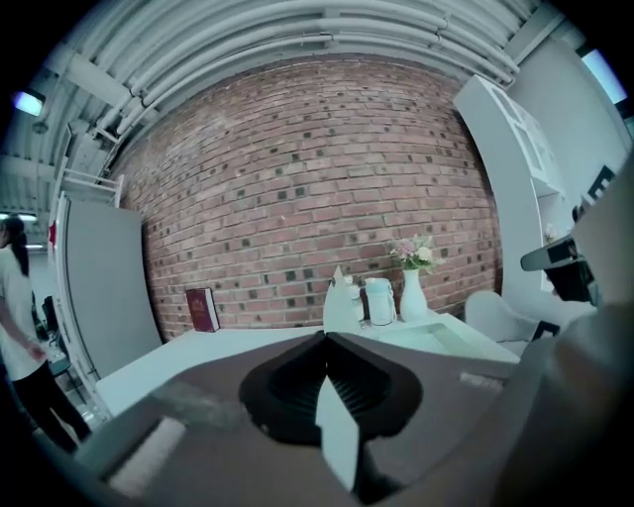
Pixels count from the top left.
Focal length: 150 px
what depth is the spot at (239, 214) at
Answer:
Approximately 0.615 metres
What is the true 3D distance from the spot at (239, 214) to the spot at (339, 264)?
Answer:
Approximately 0.502 metres
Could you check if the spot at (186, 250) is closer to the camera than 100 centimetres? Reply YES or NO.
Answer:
YES
